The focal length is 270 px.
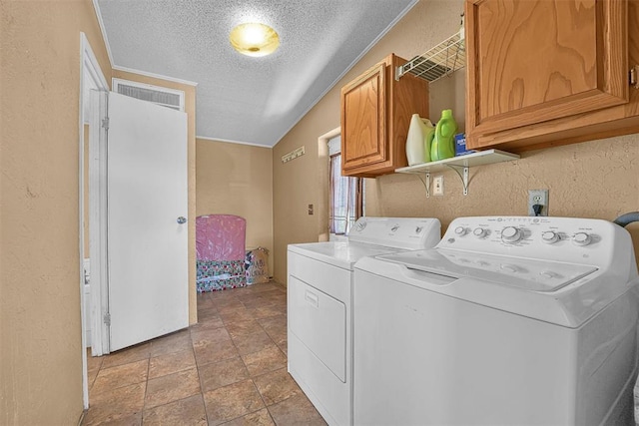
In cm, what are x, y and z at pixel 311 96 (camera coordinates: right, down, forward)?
(-9, -126, 293)

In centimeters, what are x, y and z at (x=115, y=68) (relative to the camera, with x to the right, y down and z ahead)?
(-177, -125, 237)

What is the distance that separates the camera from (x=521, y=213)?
1.28 metres

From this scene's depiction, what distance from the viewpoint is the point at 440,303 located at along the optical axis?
78cm

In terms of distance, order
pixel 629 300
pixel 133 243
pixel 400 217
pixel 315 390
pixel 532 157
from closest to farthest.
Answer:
pixel 629 300, pixel 532 157, pixel 315 390, pixel 400 217, pixel 133 243

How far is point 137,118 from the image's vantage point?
7.22 feet

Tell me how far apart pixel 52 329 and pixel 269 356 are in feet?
4.38

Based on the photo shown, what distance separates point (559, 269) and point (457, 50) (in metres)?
1.23

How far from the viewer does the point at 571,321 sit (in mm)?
557

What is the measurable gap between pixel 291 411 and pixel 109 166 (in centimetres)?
211

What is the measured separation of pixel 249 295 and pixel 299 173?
1700 millimetres

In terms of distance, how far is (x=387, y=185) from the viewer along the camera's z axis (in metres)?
2.09

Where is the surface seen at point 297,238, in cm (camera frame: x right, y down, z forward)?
(-29, 34, 353)

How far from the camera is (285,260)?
380 cm

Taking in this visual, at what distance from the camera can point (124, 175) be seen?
213 cm

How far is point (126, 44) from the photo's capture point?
2.10 meters

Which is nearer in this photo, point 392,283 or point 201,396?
point 392,283

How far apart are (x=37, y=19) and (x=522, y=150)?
2005mm

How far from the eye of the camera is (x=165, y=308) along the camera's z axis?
2.37 metres

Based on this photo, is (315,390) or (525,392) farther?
(315,390)

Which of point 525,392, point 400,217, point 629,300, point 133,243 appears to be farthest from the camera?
point 133,243

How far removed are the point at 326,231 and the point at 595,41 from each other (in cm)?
248

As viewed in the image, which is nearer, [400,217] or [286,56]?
[400,217]
